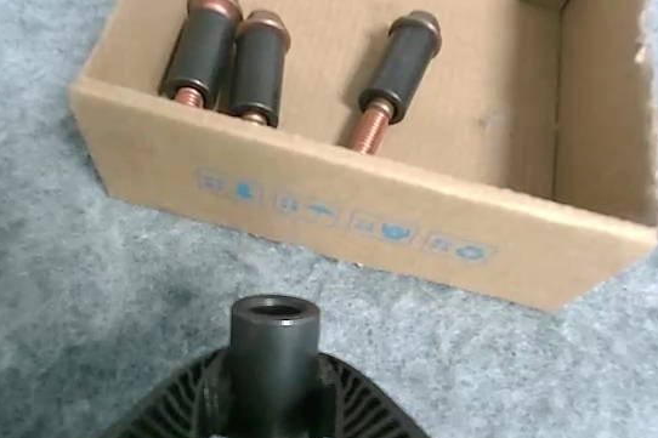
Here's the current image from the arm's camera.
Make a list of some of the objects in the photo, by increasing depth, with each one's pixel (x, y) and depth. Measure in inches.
- copper bolt with black sleeve: [262, 43], 7.6 in
- copper bolt with black sleeve: [415, 39], 7.9 in

